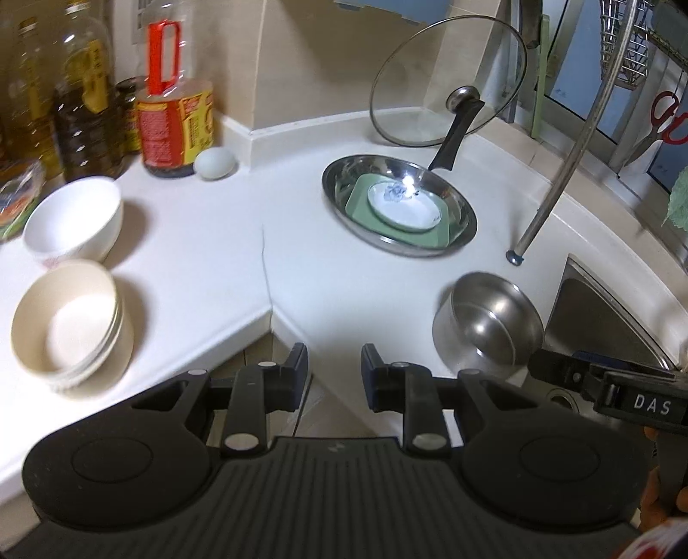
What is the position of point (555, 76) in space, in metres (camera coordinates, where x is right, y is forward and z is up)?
(0.532, 0.518, 0.464)

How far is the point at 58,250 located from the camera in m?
0.259

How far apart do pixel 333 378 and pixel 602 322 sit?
1.772ft

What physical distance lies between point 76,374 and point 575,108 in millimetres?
959

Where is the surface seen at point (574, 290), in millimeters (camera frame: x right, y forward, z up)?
(445, 467, -37)

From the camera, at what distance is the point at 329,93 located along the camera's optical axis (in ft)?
1.495

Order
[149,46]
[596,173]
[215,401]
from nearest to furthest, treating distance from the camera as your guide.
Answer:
[215,401]
[149,46]
[596,173]

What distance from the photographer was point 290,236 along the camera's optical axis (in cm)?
36.1

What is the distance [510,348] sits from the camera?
0.994ft

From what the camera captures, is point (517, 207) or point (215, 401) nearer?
point (215, 401)

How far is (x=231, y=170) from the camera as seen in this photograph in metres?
0.417

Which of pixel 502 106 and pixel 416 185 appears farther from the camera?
pixel 502 106

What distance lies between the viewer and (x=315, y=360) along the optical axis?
266 mm

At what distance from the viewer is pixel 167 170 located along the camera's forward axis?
0.386m

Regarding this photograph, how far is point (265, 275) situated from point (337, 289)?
0.073 m

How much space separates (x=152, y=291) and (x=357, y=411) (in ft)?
0.723

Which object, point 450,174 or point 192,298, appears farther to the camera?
point 450,174

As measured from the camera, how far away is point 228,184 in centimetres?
41.1

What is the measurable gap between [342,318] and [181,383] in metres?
0.219

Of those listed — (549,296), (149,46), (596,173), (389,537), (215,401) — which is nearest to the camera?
(389,537)

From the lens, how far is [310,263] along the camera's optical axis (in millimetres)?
338

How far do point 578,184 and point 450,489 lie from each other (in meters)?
0.690

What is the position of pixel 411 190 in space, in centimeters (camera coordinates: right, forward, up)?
(11.1, 43.7, 11.4)
